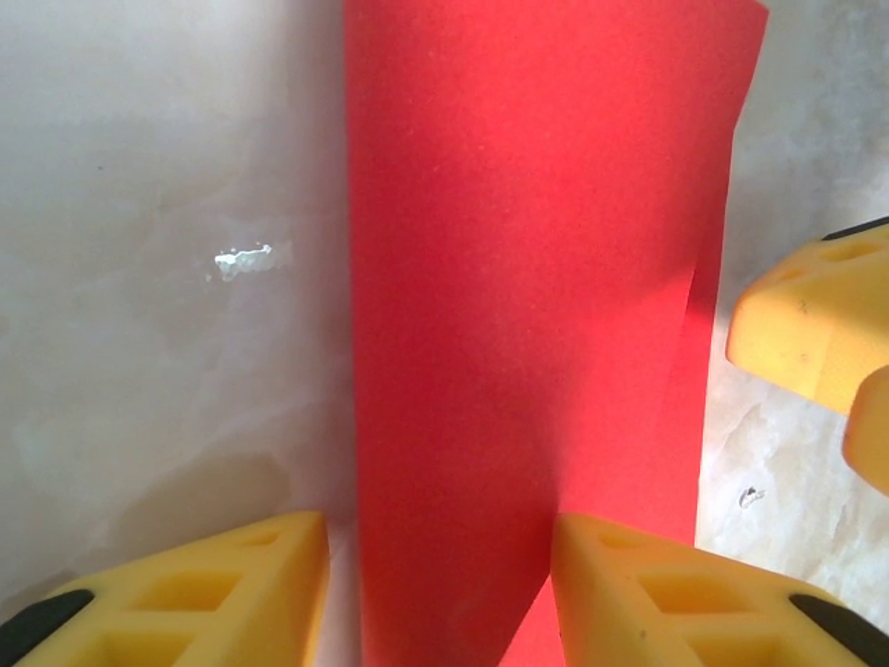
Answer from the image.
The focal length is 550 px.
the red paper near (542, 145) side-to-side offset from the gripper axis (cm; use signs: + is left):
-1.8
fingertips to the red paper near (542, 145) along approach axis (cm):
3.5
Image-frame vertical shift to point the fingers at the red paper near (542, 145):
up
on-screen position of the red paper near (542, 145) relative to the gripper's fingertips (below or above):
above
